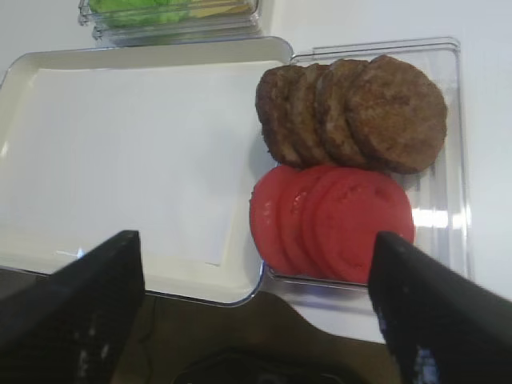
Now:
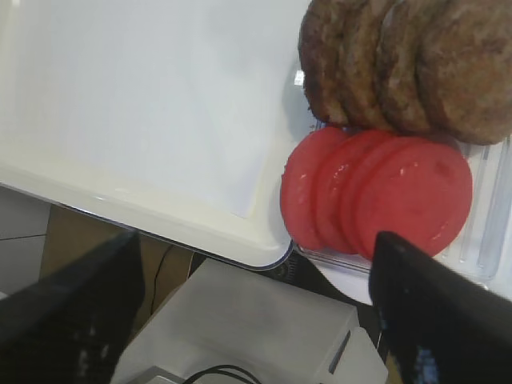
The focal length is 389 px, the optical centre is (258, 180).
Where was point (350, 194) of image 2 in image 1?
[309, 215]
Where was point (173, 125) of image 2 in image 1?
[155, 195]
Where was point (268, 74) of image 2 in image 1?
[236, 146]
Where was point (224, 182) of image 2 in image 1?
[201, 238]
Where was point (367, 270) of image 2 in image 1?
[337, 302]
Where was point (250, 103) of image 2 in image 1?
[222, 169]
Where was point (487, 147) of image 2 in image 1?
[418, 180]
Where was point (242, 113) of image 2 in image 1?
[215, 178]
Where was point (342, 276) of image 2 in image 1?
[316, 311]
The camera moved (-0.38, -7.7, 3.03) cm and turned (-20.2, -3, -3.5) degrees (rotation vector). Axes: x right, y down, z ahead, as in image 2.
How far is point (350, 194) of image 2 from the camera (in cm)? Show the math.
In image 1: (309, 215)
Lens distortion: small
With the camera's turn undone = (309, 215) rotated by (20.2, 3, 3.5) degrees = (334, 79)
Parallax in y = 79 − 194 = -115 px
Pixels from centre = 79 − 180 = -101 px
Depth = (focal length × move down − pixels from centre × move ahead) / parallax = (389 × (-7.7) − (-101) × 3.03) / (-115) = (-2995.3 − (-306.03)) / (-115) = -2689.27 / (-115) = 23.4 cm
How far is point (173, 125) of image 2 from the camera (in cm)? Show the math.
In image 1: (155, 195)
Lens distortion: small
With the camera's turn undone = (155, 195) rotated by (20.2, 3, 3.5) degrees = (175, 48)
Parallax in y = 48 − 125 = -77 px
Pixels from centre = 48 − 180 = -132 px
Depth = (focal length × move down − pixels from centre × move ahead) / parallax = (389 × (-7.7) − (-132) × 3.03) / (-77) = (-2995.3 − (-399.96)) / (-77) = -2595.34 / (-77) = 33.7 cm
